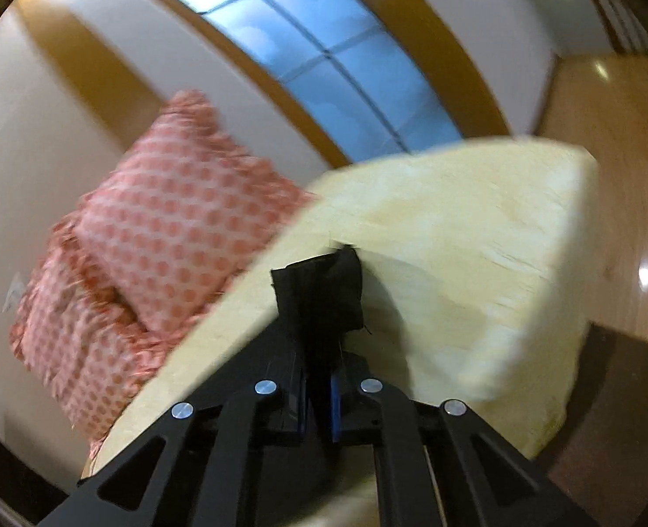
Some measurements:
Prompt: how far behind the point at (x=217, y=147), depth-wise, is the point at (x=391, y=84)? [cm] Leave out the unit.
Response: 59

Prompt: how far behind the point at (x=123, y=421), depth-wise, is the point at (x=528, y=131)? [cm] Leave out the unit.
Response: 87

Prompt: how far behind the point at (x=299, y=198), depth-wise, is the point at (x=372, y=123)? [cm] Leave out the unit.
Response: 61

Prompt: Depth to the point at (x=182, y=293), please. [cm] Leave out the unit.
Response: 44

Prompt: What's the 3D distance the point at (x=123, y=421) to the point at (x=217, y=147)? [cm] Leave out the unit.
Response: 62

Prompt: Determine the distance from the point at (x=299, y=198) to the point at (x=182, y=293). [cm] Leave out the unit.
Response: 28

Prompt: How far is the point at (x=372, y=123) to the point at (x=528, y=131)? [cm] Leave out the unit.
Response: 118

